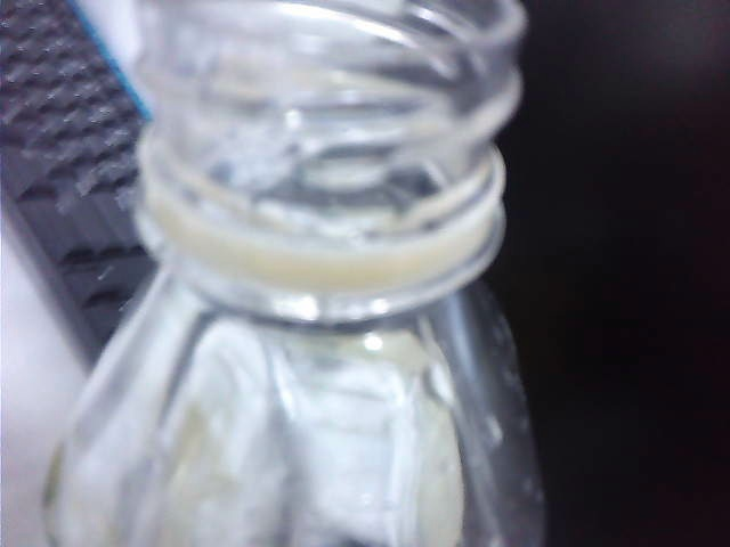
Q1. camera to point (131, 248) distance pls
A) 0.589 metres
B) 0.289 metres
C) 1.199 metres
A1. B

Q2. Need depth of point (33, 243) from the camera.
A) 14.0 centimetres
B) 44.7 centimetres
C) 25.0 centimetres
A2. C

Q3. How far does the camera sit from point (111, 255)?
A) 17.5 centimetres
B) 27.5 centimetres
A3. B

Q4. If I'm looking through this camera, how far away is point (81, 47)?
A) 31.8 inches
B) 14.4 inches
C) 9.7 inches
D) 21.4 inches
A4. B

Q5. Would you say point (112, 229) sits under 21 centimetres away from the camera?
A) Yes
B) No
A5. B

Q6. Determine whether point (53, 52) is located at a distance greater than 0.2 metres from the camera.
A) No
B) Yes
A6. B

